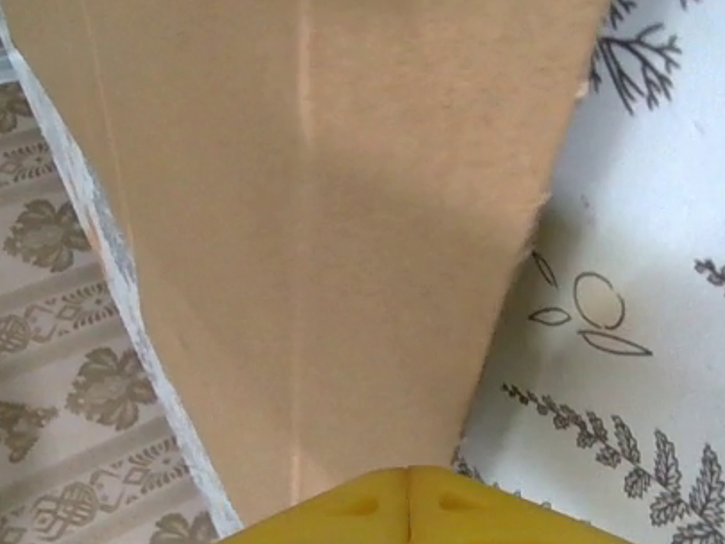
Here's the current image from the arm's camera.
The surface at (713, 290) appears at a camera distance of 6.4 centimeters.
Measured from the camera, the surface at (493, 389) is 10.5 centimeters away.
In camera coordinates, the surface at (611, 204) has a depth of 7.2 centimeters.
The surface at (271, 453) and the surface at (656, 222) differ in depth, and the closer of them is the surface at (656, 222).
Seen from the camera, the surface at (97, 315) lies at a depth of 57.9 centimeters.
The distance between the camera and the surface at (469, 161) comes out to 7.6 centimeters.
The distance from the surface at (713, 290) to the surface at (493, 389) is 4.6 centimeters.
